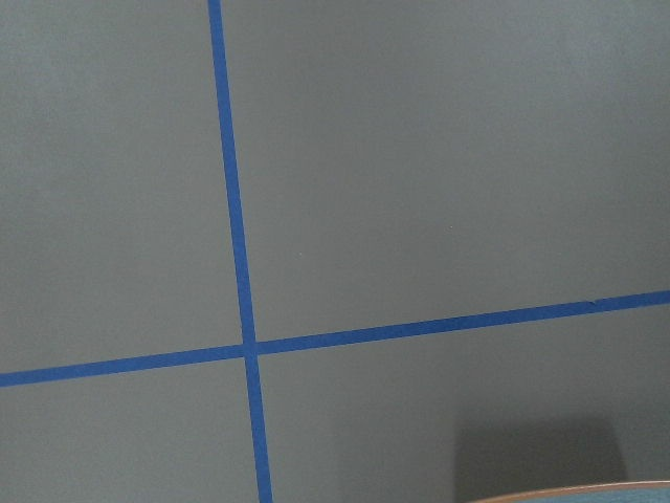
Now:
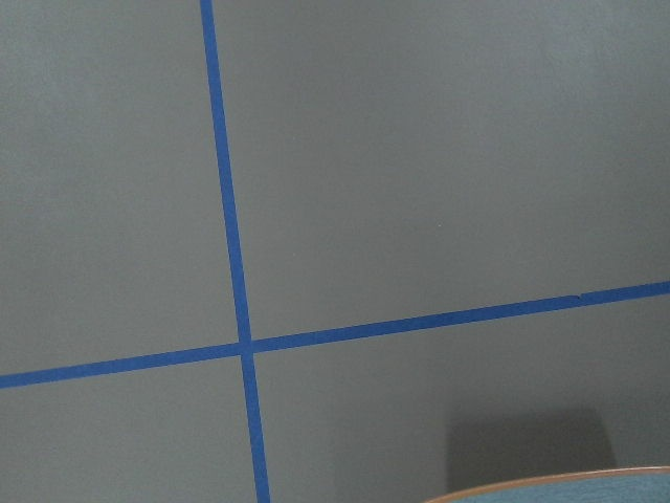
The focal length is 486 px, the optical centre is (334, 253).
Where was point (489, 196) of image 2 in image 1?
[503, 197]
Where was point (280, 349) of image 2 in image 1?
[285, 351]
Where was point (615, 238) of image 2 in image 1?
[632, 243]
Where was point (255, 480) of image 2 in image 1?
[258, 485]
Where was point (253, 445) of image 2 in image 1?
[256, 450]
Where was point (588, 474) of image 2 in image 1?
[602, 487]
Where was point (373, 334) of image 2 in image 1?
[381, 338]
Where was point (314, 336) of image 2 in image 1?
[320, 339]
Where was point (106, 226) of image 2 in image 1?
[106, 221]
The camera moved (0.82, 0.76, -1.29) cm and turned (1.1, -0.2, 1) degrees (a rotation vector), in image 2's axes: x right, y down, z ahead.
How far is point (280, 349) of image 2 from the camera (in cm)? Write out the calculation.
In image 1: (285, 351)
Lens distortion: small
Without the rotation = (285, 351) rotated by (-1.1, 0.2, -1) degrees = (288, 362)
Shift in y = 362 - 349 = 13 px
Pixels from centre = 362 - 253 = 109 px
Depth = (focal length × move down - pixels from centre × move ahead) / shift = (486 × 0.76 - 109 × (-1.29)) / 13 = (369.36 - (-140.61)) / 13 = 509.97 / 13 = 39.2 cm
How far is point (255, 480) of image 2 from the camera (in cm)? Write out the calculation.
In image 1: (258, 485)
Lens distortion: small
Without the rotation = (258, 485) rotated by (-1.1, 0.2, -1) degrees = (263, 498)
Shift in y = 498 - 480 = 18 px
Pixels from centre = 498 - 253 = 245 px
Depth = (focal length × move down - pixels from centre × move ahead) / shift = (486 × 0.76 - 245 × (-1.29)) / 18 = (369.36 - (-316.05)) / 18 = 685.41 / 18 = 38.1 cm
